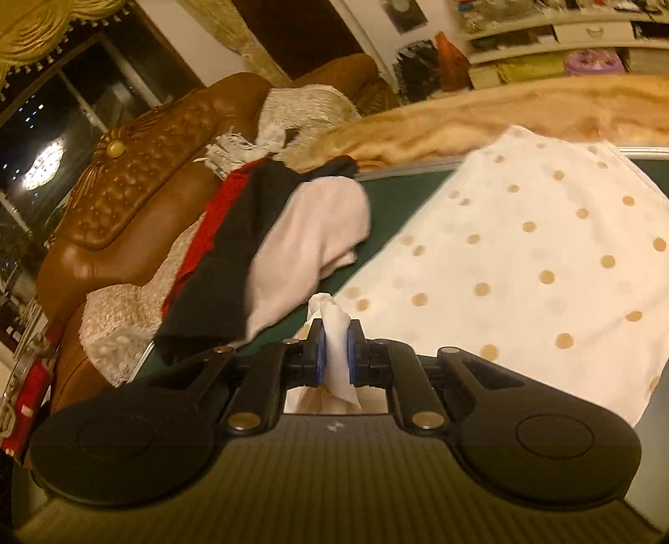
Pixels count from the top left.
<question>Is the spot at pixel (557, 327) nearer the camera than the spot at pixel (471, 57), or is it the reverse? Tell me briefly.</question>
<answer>The spot at pixel (557, 327) is closer.</answer>
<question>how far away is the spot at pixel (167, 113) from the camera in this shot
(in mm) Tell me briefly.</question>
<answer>1485 millimeters, roughly.</answer>
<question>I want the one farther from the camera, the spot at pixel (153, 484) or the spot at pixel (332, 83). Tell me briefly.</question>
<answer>My answer is the spot at pixel (332, 83).</answer>
